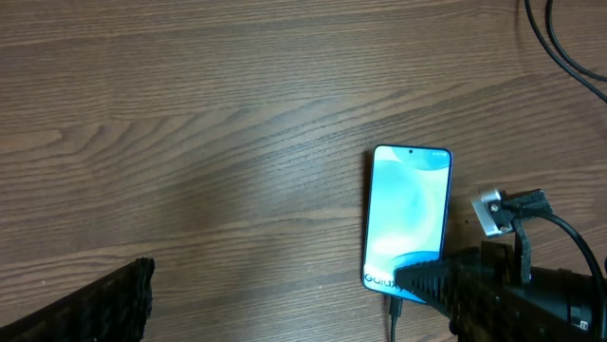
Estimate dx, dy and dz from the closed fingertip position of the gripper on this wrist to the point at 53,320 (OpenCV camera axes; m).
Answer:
(-0.048, -0.005, -0.036)

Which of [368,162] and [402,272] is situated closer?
[402,272]

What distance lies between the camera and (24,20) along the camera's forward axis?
0.985 ft

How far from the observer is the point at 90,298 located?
2.69 inches

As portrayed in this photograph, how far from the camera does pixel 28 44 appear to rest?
0.30 m

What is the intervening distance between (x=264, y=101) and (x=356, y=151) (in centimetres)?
11.5

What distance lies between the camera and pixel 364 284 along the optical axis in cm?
33.6

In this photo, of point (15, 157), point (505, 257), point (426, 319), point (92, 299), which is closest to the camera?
point (92, 299)

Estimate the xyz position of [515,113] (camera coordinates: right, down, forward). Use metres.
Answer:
(0.260, -0.072, 0.376)

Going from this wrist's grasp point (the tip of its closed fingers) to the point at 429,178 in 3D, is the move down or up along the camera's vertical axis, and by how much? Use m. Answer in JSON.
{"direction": "up", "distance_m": 0.027}

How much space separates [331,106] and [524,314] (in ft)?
0.97

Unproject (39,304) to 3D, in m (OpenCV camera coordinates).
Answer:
(-0.255, 0.128, 0.294)

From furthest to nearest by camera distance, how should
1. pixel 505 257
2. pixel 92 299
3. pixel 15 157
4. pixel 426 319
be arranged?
pixel 426 319 → pixel 15 157 → pixel 505 257 → pixel 92 299

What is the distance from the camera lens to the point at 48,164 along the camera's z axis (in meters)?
0.30

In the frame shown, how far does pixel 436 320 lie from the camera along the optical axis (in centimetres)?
35.3

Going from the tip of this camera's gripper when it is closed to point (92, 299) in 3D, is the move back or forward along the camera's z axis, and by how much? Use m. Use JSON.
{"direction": "back", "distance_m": 0.027}

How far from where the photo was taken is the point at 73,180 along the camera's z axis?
0.990ft

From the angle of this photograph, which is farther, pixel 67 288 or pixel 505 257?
pixel 67 288

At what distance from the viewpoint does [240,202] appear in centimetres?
32.4

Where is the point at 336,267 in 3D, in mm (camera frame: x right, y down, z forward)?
(35, 104, 337)

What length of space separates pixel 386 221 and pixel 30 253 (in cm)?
35.3

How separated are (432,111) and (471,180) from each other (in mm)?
94

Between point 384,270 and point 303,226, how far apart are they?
98 mm

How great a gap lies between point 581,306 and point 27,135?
1.657ft

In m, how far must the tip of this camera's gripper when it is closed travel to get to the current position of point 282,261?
0.24

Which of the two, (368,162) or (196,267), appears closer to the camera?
(196,267)

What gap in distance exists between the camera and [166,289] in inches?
12.25
